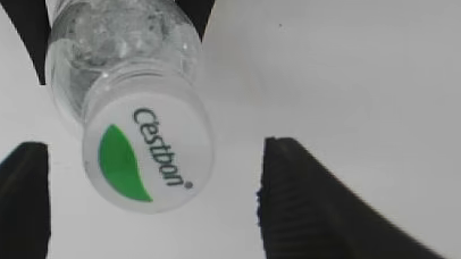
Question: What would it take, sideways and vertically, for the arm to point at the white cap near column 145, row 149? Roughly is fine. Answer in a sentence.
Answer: The in-plane displacement between the gripper axis and the white cap near column 145, row 149 amounts to 3mm left and 3mm up.

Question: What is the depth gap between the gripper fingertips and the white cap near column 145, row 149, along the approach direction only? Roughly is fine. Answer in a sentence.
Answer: The remaining forward travel before the fingers are even with the white cap near column 145, row 149 is 9mm.

